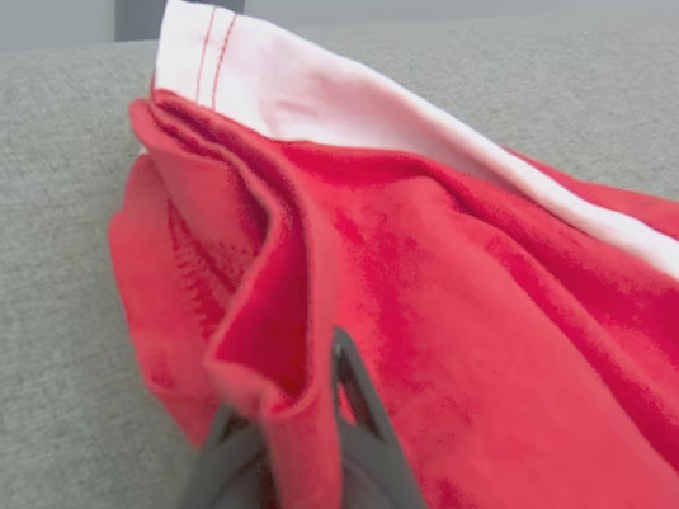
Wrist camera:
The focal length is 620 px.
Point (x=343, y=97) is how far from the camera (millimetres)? 200 millimetres
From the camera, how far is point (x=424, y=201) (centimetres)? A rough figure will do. 18 centimetres
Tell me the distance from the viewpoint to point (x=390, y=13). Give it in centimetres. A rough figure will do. 60 centimetres
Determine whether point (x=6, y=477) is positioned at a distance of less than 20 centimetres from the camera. yes
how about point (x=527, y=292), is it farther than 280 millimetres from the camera no
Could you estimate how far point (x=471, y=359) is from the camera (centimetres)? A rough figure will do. 15 centimetres
